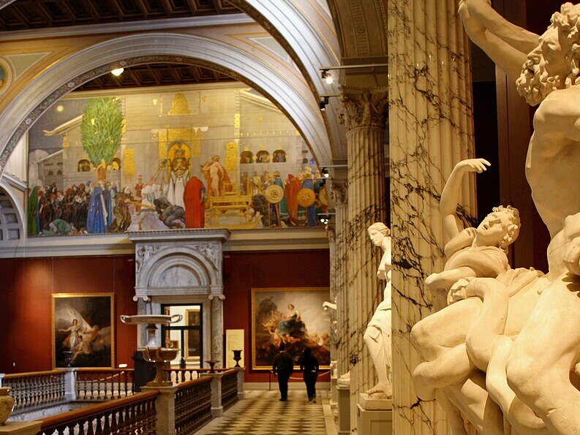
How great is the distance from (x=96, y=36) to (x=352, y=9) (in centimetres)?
1230

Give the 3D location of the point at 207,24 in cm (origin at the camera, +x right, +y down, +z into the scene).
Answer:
(-208, -487, 2015)

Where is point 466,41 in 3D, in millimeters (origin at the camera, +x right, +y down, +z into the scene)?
(1067, -1064, 4879)

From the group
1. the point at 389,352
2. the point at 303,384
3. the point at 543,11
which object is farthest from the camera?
the point at 303,384

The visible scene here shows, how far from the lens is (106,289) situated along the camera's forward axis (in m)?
26.0

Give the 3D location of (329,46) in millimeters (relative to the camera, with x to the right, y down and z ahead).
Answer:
(724, -3139, 14745)

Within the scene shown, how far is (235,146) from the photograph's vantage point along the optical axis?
25.8 metres

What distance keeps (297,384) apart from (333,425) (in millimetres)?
10057

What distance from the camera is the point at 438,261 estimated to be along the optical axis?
4.63 meters

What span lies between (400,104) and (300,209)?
20744 mm

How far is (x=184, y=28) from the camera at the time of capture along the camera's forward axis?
20.5m

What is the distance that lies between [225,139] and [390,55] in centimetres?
2102

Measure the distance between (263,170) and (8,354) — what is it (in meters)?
10.4

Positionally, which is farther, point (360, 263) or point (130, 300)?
point (130, 300)

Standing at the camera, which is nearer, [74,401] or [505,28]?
[505,28]

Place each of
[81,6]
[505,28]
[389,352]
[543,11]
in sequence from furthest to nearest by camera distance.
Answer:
[81,6]
[389,352]
[543,11]
[505,28]

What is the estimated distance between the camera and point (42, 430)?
690cm

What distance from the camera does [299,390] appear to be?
24.4 metres

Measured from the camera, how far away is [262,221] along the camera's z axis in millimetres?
25633

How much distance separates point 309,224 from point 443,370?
22.8 meters

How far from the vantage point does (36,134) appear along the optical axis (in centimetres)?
2696

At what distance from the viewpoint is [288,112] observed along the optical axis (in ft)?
65.3

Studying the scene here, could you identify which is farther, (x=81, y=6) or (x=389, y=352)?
(x=81, y=6)
